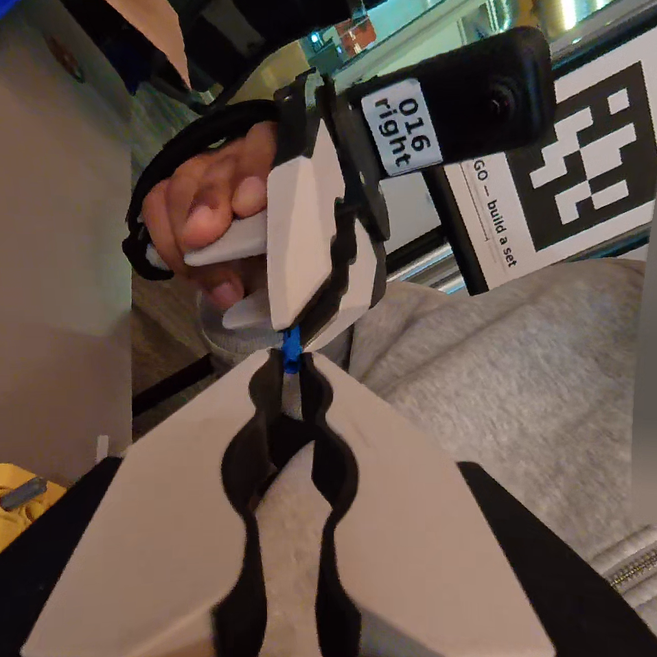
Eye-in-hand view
depth of the surface at (x=263, y=241)
Answer in centimetres. Answer in a sentence.
Answer: The distance between the lens and the surface at (x=263, y=241) is 18.8 cm.
Which of the two, the surface at (x=32, y=77) or the surface at (x=456, y=524), is further from the camera? Answer in a sentence.
Answer: Of the surface at (x=32, y=77) and the surface at (x=456, y=524), the more remote from the camera is the surface at (x=32, y=77).
Tell me if the surface at (x=300, y=343) is nearer to the camera than 40 cm. True or false?
Answer: true
The surface at (x=17, y=551) closer than the surface at (x=496, y=445)? True or false?
Answer: true
Please tell me the depth of the surface at (x=295, y=31) as seen from the camera. Answer in centimetres. Answer in a sentence.
Answer: From the lens, the surface at (x=295, y=31) is about 180.7 cm away.
